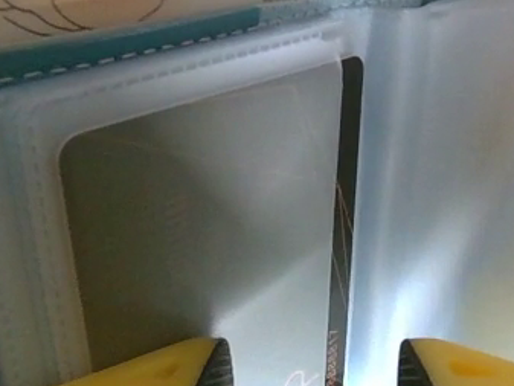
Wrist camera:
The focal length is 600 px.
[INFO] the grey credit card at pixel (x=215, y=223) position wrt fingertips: 1 in to the left, 1 in up and 0 in forward
